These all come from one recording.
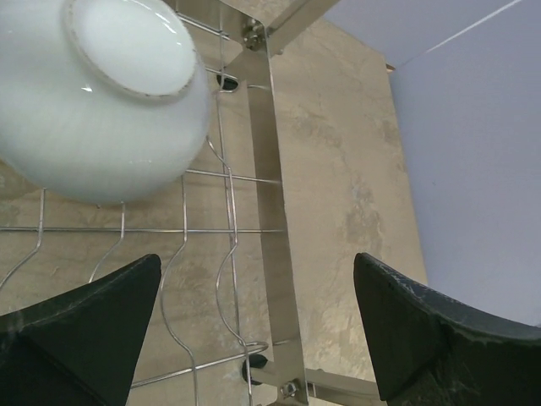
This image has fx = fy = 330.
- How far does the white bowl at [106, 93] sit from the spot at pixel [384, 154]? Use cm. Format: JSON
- {"answer_cm": 43.6}
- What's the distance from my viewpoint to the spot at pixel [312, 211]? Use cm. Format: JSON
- {"answer_cm": 36.2}
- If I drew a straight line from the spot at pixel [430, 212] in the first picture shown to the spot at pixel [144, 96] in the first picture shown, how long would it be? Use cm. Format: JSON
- {"answer_cm": 50.5}
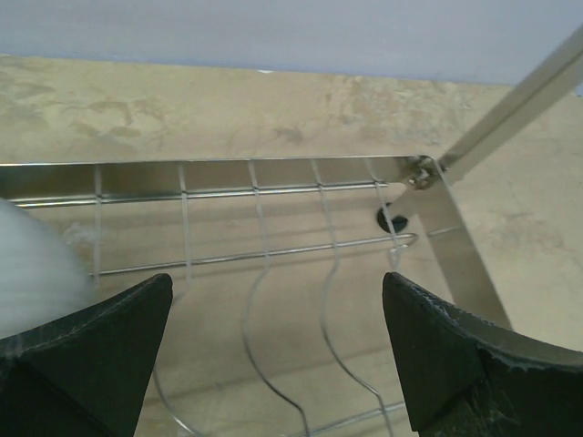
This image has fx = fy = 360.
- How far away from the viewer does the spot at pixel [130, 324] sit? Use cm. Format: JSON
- {"answer_cm": 11.0}
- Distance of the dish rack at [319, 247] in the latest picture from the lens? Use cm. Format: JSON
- {"answer_cm": 24.3}
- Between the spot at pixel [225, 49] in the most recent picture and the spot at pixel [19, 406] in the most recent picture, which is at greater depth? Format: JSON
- {"answer": "spot at pixel [225, 49] in the most recent picture"}
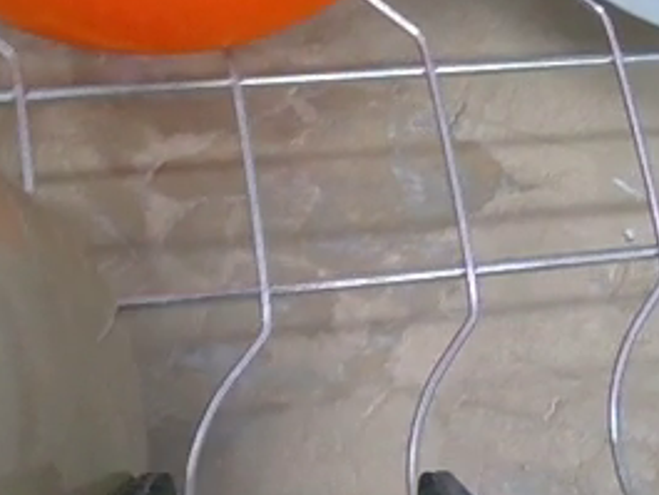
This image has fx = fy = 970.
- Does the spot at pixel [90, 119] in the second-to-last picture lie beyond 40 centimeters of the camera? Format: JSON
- {"answer": false}
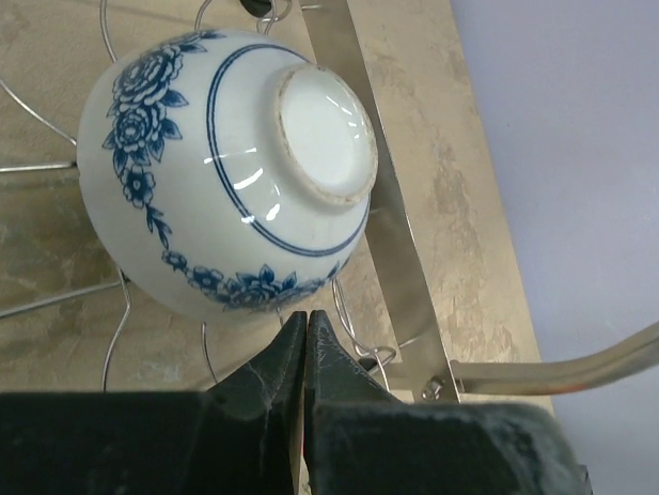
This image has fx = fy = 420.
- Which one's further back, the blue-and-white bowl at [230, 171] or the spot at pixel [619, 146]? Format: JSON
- {"answer": "spot at pixel [619, 146]"}
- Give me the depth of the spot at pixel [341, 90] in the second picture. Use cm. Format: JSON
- {"answer_cm": 32.0}
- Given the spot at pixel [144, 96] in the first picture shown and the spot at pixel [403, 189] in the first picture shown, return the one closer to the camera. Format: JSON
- {"answer": "spot at pixel [144, 96] in the first picture shown"}
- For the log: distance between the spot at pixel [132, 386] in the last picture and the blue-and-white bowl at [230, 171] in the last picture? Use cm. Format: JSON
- {"answer_cm": 11.6}
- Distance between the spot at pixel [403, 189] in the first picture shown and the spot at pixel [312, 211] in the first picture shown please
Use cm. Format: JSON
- {"answer_cm": 22.2}
